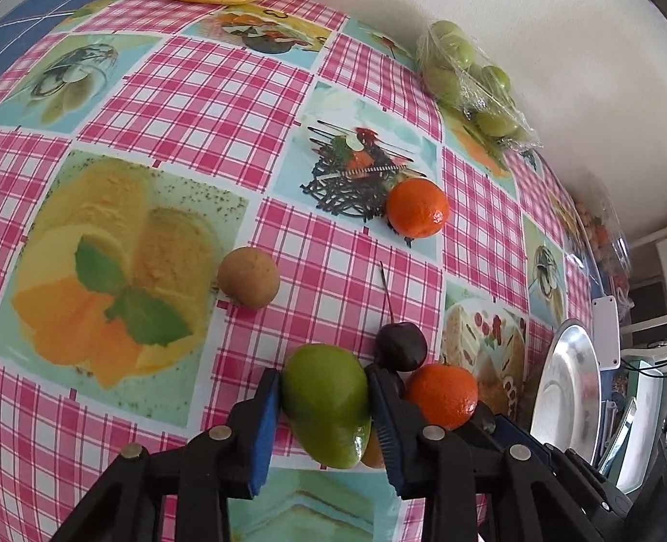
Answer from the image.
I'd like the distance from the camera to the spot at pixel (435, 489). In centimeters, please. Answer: 5.0 cm.
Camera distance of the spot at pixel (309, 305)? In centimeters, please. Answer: 14.5 cm.
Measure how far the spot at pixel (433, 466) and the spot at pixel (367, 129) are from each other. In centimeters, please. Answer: 21.1 cm.
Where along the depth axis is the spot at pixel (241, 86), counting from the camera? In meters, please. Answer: 0.168 m.
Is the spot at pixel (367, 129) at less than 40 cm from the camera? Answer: Yep.
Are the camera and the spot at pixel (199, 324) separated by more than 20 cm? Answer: Nope.
